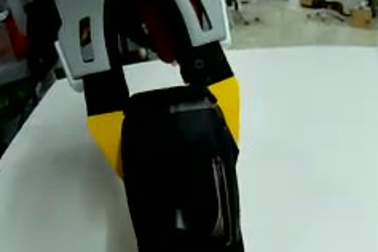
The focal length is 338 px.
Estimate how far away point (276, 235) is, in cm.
19.1
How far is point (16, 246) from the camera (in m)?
0.192
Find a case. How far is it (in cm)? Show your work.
Pixel: (182, 187)
Edges: (132, 223), (240, 214)
Size in pixels = sqrt((240 - 132)^2 + (223 - 214)^2) = 108 px
Real size ≈ 4.5 cm
Distance = focal length * real size / size in pixels = 338 * 4.5 / 108 = 14.1 cm
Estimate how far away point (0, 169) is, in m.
0.274
